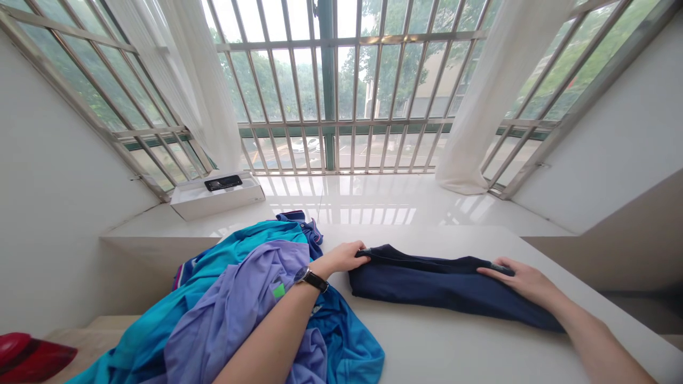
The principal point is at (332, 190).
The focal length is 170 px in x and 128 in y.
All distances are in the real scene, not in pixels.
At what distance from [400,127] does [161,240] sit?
1.330 meters

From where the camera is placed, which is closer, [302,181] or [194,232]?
[194,232]

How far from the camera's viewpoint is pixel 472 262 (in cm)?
38.3

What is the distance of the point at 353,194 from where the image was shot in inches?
51.84

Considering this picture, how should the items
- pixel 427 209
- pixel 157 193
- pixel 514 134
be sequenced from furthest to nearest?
pixel 427 209 → pixel 157 193 → pixel 514 134

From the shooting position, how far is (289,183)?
50.07 inches

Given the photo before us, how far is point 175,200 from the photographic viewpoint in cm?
73.7

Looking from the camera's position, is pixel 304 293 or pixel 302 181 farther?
pixel 302 181

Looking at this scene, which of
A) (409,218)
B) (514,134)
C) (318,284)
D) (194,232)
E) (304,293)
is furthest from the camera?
(409,218)

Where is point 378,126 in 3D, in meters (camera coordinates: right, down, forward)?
(0.266, -0.494, 0.954)

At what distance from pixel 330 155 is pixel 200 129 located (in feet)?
2.550

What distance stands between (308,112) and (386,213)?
1.183 metres

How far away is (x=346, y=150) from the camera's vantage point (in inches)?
42.63

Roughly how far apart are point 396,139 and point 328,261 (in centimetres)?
97.7

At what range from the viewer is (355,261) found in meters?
0.352

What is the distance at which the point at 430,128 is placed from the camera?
3.213ft

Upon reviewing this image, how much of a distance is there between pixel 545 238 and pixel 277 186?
56.00 inches

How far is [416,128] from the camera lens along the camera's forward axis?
951 millimetres

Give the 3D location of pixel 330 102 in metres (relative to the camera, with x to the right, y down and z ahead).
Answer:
(-0.012, -0.636, 0.900)

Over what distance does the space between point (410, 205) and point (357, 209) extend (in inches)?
16.89

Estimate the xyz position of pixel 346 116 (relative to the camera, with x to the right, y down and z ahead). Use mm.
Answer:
(79, -576, 961)

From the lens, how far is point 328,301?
1.068 ft

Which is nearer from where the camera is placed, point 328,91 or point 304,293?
point 304,293
